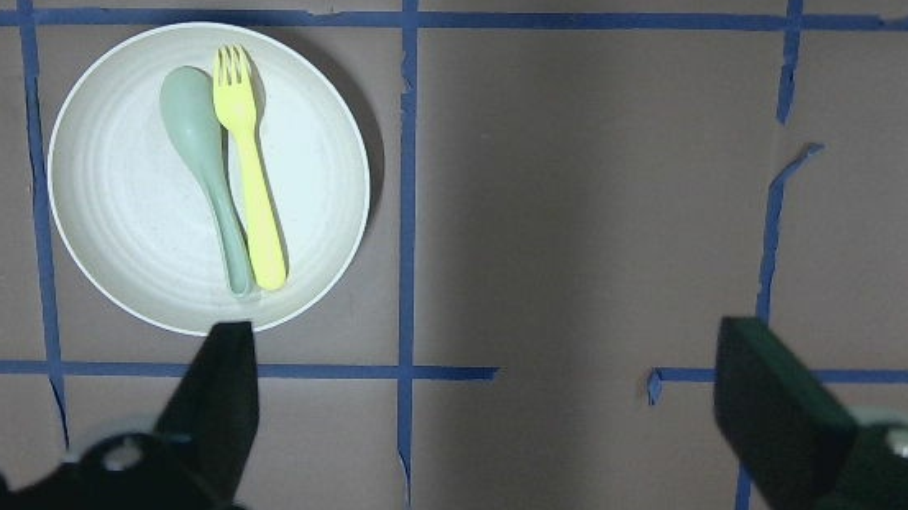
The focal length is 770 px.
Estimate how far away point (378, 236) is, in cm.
50.5
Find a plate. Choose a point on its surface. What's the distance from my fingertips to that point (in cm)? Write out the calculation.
Where the fingertips would meet: at (484, 339), depth: about 15.9 cm
Plate: at (128, 205), depth: about 49.7 cm
Forward = object depth - fingertip depth = 49.7 - 15.9 = 33.8 cm
Right of the fingertips: about -20.5 cm
Down from the fingertips: about -0.5 cm
Total distance = sqrt(forward^2 + right^2 + down^2) = sqrt(33.8^2 + (-20.5)^2 + (-0.5)^2) = 39.5 cm
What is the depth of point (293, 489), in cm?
54.4
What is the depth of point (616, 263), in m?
0.508
